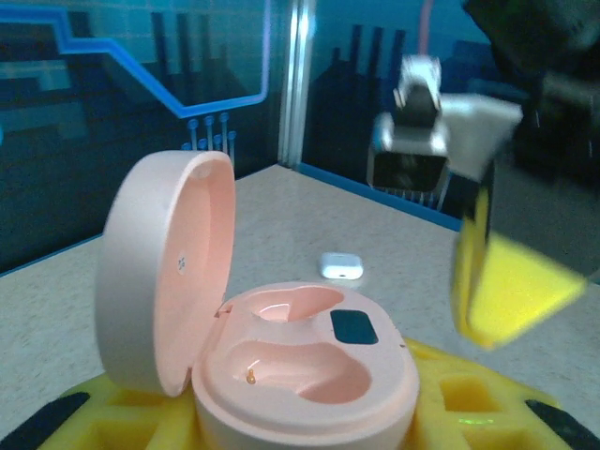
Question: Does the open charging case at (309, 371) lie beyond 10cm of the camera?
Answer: no

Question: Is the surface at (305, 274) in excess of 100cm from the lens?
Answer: no

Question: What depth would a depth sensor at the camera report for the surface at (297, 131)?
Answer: 83.3cm

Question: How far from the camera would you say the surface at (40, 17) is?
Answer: 41.3cm

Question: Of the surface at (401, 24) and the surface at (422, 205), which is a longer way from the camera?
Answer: the surface at (422, 205)

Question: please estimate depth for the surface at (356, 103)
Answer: 74.0cm

